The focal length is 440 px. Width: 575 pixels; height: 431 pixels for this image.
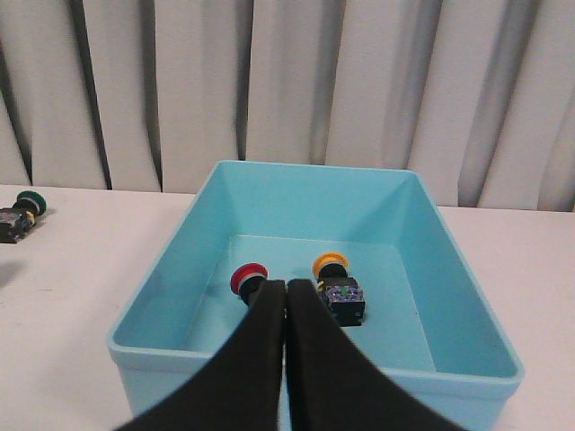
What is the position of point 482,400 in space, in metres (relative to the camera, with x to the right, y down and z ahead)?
(0.112, 0.111, 0.253)

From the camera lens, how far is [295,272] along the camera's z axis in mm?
500

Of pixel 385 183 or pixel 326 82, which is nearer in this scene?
pixel 385 183

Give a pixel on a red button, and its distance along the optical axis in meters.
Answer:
(247,277), 0.412 meters

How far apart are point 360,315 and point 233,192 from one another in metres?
0.221

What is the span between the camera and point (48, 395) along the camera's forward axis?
13.66 inches

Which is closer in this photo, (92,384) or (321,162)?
(92,384)

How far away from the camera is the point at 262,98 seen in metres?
0.596

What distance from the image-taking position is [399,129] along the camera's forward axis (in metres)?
0.639

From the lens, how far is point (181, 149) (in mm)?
646

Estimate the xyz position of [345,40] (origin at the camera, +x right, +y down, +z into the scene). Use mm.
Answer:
(77, -208, 564)

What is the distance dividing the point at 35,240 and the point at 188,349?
0.293m

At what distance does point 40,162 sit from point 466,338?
2.074 ft

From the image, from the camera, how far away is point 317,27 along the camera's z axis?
572 mm

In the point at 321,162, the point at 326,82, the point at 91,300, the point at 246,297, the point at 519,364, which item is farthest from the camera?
the point at 321,162

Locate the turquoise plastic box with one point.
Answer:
(179, 346)

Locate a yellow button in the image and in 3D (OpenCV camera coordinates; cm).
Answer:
(331,264), at (4.7, 6.0, 44.9)

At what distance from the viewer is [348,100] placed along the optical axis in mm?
600

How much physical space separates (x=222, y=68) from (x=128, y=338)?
0.407m

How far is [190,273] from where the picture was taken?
1.325ft
